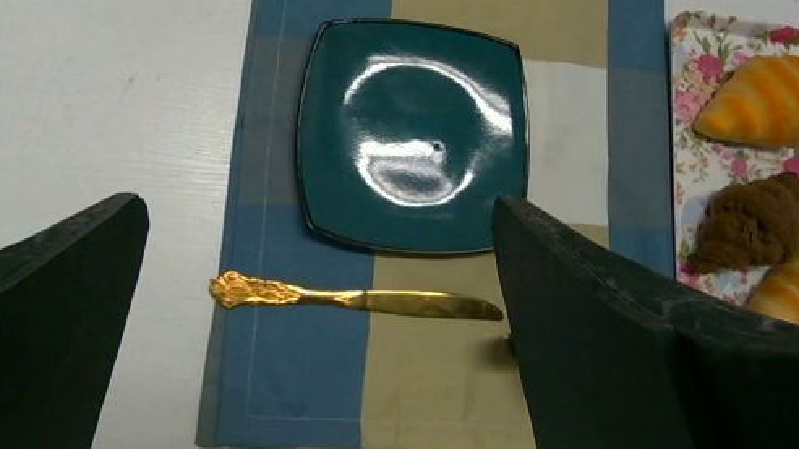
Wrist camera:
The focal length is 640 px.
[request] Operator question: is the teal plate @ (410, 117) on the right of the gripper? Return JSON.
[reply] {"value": true}
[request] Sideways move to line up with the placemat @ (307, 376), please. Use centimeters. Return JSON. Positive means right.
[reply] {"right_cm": -1.9}
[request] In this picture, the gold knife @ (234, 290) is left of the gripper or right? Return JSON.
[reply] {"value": "left"}
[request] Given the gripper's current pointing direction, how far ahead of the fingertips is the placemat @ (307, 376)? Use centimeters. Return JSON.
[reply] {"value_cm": 7.8}
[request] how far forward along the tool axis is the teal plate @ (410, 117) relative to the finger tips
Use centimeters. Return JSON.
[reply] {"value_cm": 24.6}
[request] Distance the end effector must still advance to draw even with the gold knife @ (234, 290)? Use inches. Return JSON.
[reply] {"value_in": 5.1}
